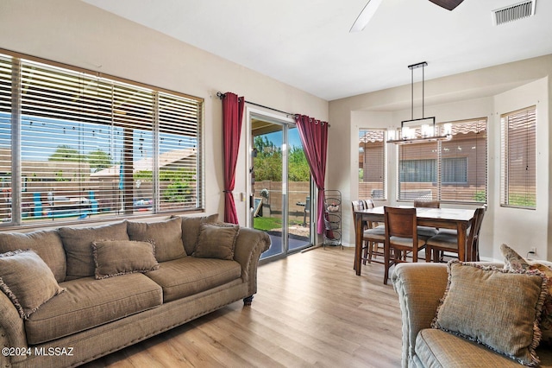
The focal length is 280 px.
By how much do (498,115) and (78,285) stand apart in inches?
236

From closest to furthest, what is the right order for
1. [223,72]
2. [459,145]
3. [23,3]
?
[23,3]
[223,72]
[459,145]

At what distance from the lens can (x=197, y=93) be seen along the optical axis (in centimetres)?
358

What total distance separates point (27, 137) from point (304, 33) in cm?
291

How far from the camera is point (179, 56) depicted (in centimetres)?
340

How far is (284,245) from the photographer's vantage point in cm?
492

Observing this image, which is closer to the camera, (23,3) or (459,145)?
(23,3)

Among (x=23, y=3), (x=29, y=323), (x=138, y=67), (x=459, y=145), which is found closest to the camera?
(x=29, y=323)

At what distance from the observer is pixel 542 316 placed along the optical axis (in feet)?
4.43

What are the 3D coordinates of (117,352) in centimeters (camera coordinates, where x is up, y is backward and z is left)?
(-129, -216, 122)

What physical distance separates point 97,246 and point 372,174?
491 cm

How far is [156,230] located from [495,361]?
8.89ft

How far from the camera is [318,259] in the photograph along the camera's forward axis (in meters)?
4.67

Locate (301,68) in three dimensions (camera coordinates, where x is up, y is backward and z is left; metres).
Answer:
(1.73, -4.24, -0.38)

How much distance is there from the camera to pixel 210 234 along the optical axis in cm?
294

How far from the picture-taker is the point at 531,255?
4.11 m

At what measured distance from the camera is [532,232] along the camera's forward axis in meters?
4.07

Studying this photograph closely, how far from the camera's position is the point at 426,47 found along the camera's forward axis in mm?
3604

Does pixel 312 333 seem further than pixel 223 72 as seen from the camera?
No

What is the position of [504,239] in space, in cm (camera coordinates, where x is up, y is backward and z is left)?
(-89, -448, -364)

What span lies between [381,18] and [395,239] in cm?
259

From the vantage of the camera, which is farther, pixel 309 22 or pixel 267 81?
pixel 267 81

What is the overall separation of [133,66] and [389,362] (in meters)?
3.58
